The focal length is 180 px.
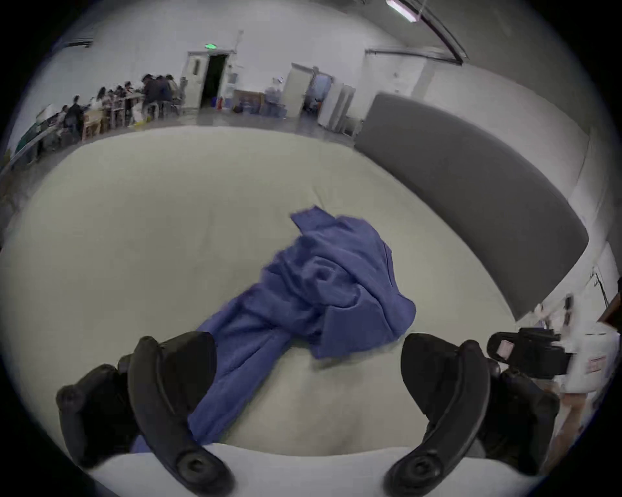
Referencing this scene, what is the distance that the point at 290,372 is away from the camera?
0.564ft

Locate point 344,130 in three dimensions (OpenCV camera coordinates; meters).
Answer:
(1.282, -4.543, 5.995)

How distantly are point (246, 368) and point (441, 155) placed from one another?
1.037m

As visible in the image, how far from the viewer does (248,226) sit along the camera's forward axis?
31.6 cm

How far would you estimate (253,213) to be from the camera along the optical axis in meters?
0.343

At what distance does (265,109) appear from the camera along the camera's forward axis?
4622 millimetres

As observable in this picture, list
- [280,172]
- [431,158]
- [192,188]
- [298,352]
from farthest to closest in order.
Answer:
[431,158] > [280,172] > [192,188] > [298,352]

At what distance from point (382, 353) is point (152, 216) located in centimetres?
44.5

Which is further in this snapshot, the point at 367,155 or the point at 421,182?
the point at 367,155

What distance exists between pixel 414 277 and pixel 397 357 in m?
0.195

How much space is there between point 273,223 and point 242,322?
0.201 metres

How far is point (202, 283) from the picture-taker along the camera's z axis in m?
0.212

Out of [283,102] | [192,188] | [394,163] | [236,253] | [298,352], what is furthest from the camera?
[283,102]

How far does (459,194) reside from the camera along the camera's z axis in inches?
24.75

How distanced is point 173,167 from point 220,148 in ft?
0.744

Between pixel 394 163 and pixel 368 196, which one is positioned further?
pixel 394 163

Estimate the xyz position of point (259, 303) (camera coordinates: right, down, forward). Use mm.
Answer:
(-58, 62, 198)

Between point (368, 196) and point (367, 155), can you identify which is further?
point (367, 155)

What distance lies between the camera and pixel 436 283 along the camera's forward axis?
0.365 meters

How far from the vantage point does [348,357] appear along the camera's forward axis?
0.201 metres

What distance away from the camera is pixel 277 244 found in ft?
0.999

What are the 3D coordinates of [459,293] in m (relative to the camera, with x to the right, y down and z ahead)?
(0.385, 0.115, 0.369)

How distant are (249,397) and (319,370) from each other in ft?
0.274
